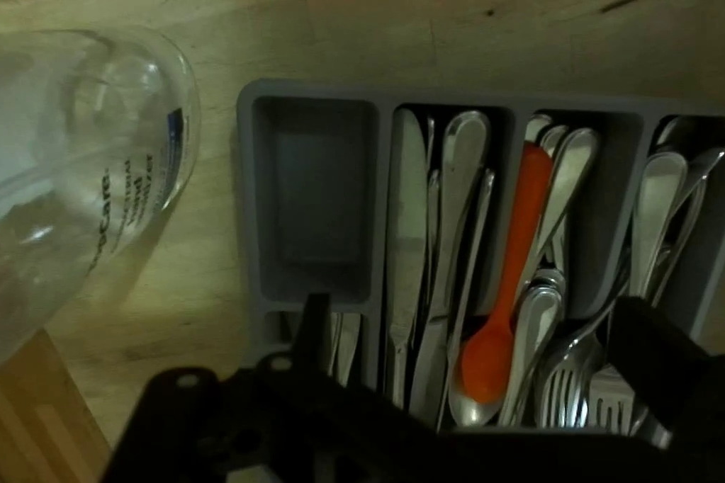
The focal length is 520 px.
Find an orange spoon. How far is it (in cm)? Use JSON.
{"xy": [484, 356], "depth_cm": 31.5}
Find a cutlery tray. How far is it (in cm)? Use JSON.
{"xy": [314, 128], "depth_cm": 28.4}
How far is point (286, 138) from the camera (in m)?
0.285
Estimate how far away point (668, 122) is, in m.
0.257
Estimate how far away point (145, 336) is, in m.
0.344
